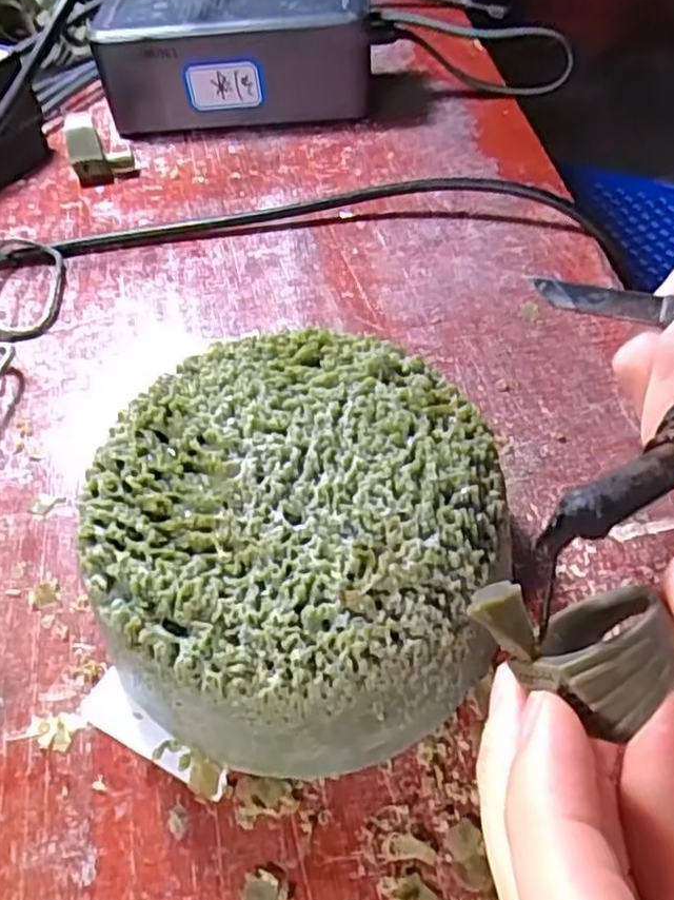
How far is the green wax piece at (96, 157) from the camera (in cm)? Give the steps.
Opposite edges: (85, 111), (103, 184)
True span ≈ 3.5 cm
Span in pixels = √((103 - 85)² + (184 - 111)²) = 75 px
Focal length ≈ 710 px
Depth = focal length · true span / span in pixels = 710 · 3.5 / 75 = 33.1 cm
